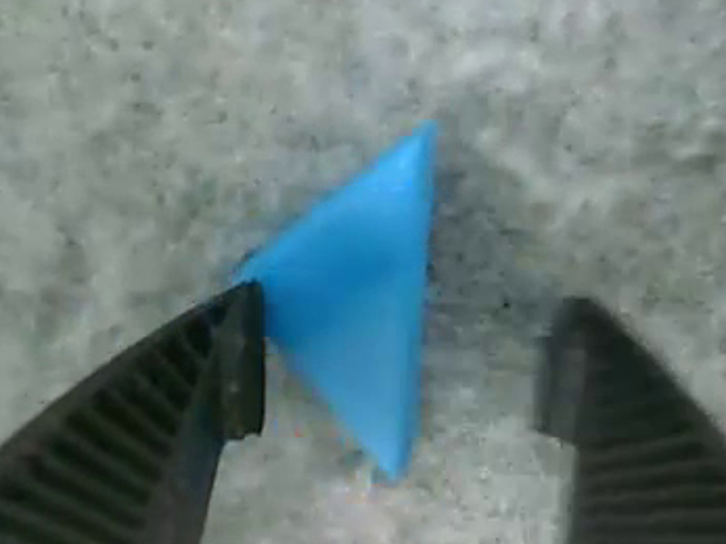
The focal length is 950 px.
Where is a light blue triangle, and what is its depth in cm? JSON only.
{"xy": [342, 275], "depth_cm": 11.7}
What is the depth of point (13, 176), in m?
0.132
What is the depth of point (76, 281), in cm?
13.5
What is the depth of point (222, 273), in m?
0.133
